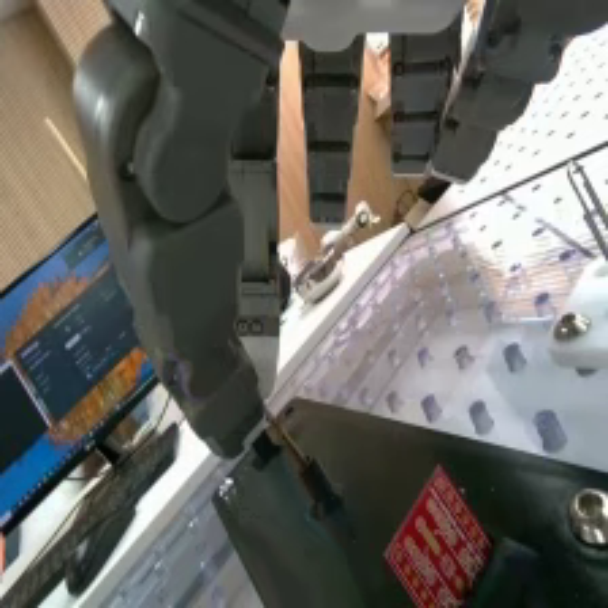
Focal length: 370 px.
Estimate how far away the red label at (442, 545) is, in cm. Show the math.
Physical span ≈ 2.0 cm
Endpoints: (402, 521), (481, 569)
Span in pixels = √((481 − 402)² + (569 − 521)²) = 92 px
Distance from the camera = focal length × physical span / span in pixels = 370 × 2.0 / 92 = 8.0 cm
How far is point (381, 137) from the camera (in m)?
3.243
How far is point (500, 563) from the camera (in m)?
0.077
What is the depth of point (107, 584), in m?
0.469
